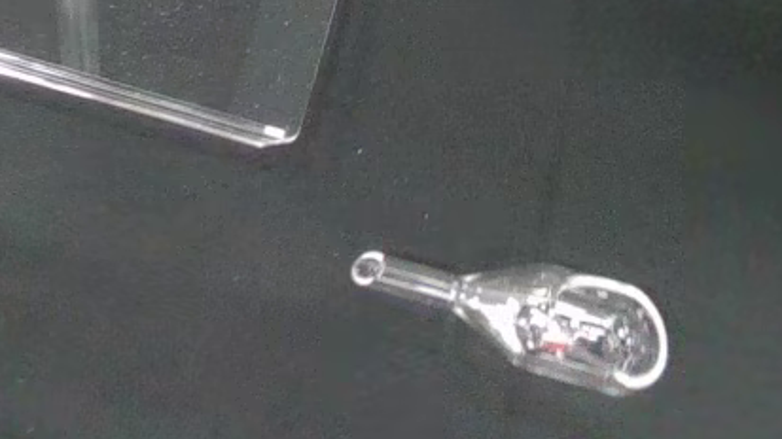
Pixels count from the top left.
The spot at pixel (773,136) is 0.0 centimetres above the table.
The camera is 38.1 centimetres above the table.
